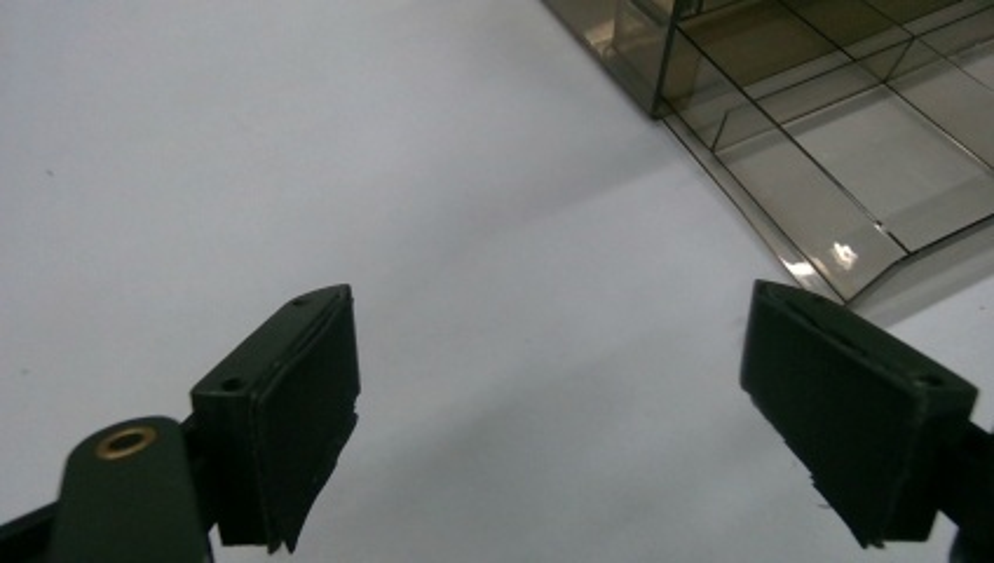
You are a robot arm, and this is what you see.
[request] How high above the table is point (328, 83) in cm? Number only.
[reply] 0.0
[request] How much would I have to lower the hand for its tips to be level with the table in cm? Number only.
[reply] 3.1
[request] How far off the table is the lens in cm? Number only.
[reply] 13.3
